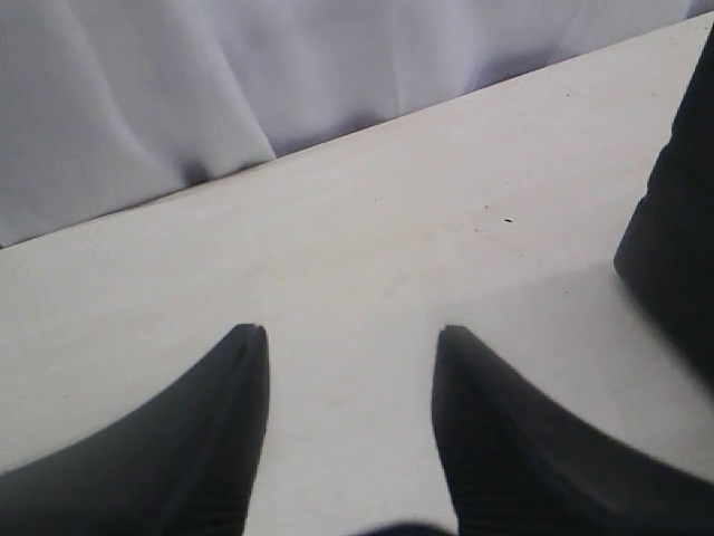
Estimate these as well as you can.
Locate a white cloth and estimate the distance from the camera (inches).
x=169, y=91, 17.1 inches
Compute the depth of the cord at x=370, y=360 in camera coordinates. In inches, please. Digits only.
not in frame
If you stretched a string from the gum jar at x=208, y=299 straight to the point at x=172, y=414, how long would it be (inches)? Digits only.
no gum jar visible
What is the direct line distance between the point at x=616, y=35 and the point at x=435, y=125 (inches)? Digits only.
7.5
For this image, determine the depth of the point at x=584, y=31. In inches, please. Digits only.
20.2
